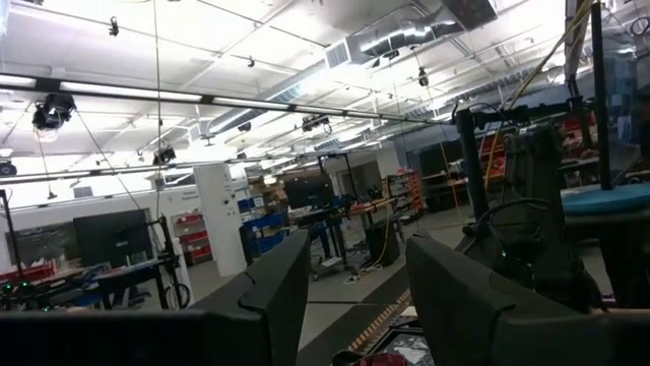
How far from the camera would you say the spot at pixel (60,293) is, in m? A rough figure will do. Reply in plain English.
About 2.7 m.
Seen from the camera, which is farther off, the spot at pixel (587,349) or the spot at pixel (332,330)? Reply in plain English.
The spot at pixel (332,330) is further away.
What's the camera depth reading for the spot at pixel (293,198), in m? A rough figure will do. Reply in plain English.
4.8 m, roughly.
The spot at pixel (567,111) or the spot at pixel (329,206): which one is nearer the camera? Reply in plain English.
I'd say the spot at pixel (567,111).
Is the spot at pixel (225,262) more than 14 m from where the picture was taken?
no
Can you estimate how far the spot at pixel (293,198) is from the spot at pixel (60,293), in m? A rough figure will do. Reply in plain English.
Just about 2.8 m.
